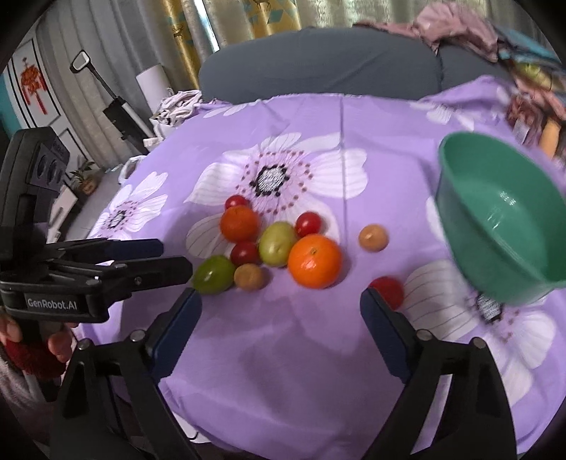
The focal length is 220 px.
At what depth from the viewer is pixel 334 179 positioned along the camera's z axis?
0.24 meters

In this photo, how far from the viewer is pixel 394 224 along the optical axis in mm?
189

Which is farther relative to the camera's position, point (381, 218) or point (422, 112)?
point (422, 112)

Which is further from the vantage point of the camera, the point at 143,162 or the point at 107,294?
the point at 143,162

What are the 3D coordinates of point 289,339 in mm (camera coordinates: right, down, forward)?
(5, 82, 152)

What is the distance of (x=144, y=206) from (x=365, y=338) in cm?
37.3

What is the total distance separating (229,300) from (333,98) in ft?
1.60

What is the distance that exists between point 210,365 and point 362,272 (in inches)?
5.73

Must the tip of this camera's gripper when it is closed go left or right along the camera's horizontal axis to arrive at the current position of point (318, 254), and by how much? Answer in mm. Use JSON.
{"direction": "right", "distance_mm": 25}

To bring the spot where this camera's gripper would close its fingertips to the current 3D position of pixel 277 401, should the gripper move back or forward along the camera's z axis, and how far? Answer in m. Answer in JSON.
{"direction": "back", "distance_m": 0.020}

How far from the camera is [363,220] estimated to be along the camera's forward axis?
209 mm

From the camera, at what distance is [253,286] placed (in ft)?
0.59

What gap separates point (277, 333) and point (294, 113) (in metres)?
0.42

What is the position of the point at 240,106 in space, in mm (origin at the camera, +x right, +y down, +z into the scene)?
(-120, -344, 519)

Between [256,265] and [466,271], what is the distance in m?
0.19

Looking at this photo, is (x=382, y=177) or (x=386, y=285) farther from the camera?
(x=382, y=177)

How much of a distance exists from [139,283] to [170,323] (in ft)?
0.13

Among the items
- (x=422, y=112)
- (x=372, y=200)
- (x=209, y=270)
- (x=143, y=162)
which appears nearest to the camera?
(x=209, y=270)

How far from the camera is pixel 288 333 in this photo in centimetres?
15.5

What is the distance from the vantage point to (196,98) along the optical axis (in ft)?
2.04

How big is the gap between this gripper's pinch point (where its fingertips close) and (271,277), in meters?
0.07

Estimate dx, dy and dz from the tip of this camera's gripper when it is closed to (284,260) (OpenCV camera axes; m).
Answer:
(-0.001, -0.012, 0.058)

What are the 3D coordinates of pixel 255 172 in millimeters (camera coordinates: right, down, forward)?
(-38, -79, 278)

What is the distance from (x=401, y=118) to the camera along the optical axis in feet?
1.11

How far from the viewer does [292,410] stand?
0.10 m

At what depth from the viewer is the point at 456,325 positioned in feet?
0.33

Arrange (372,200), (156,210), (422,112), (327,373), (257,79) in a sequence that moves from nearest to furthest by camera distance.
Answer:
(327,373)
(372,200)
(156,210)
(422,112)
(257,79)
